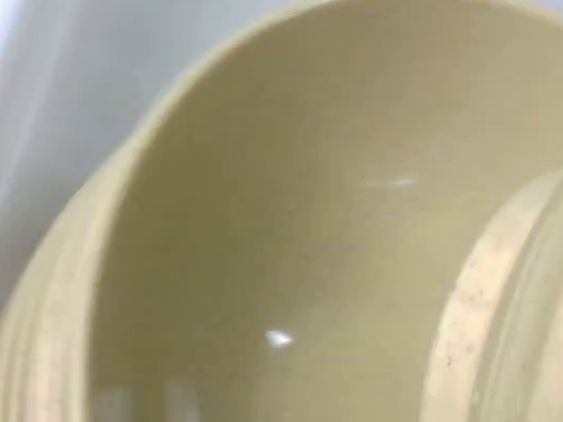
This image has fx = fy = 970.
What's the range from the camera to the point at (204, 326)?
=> Approximately 26.4 centimetres
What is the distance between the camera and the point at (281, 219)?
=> Approximately 26.7 centimetres
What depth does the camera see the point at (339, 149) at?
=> Approximately 26.4 centimetres
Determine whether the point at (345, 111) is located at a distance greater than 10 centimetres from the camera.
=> Yes
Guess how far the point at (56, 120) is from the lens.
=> Approximately 41.8 centimetres
